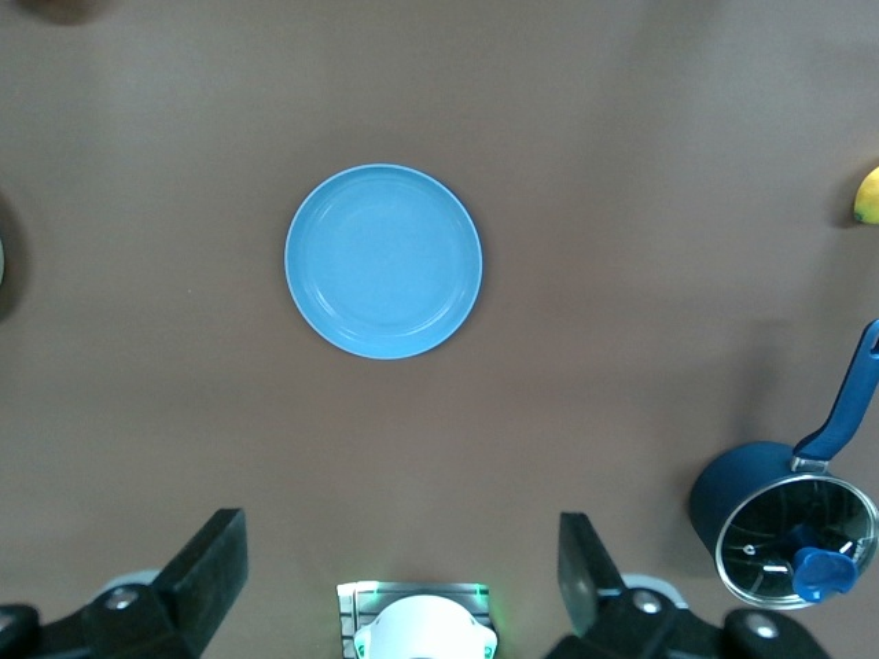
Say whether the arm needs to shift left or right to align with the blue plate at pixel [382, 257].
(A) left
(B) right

(A)

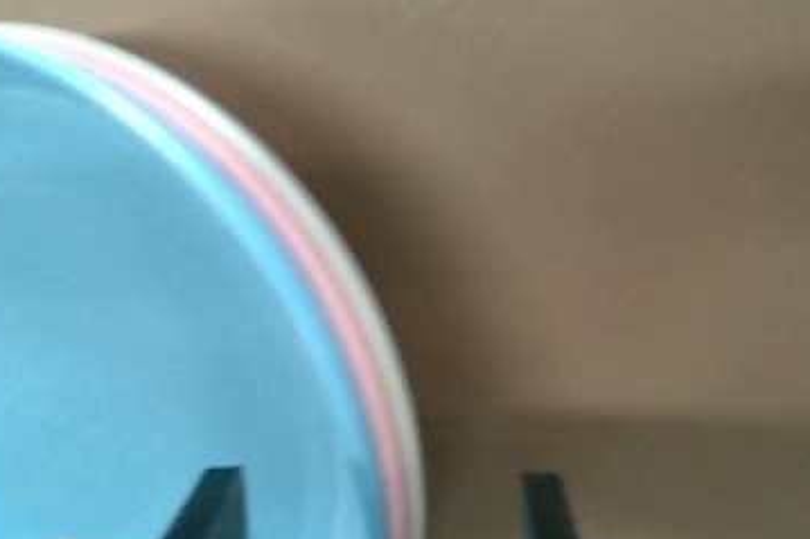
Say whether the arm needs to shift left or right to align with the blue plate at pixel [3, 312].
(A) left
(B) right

(A)

